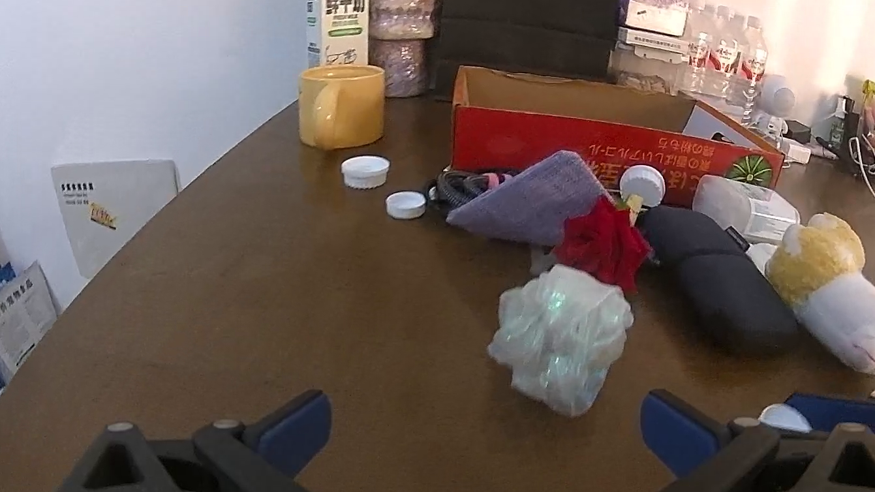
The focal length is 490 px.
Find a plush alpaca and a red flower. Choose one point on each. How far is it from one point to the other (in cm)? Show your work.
Plush alpaca: pixel (841, 306), depth ≈ 24.6 cm
Red flower: pixel (601, 243), depth ≈ 27.0 cm
Difference across the image ≈ 16.2 cm
Depth difference = 27.0 - 24.6 = 2.4 cm
Straight-line distance = √(difference across the image² + depth difference²) = √(16.2² + 2.4²) = 16.4 cm
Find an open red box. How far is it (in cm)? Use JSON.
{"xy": [610, 145], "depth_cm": 40.9}
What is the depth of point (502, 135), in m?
0.405
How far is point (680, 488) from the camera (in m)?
0.070
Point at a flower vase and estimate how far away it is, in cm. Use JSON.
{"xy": [401, 17], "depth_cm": 63.4}
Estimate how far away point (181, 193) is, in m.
0.380
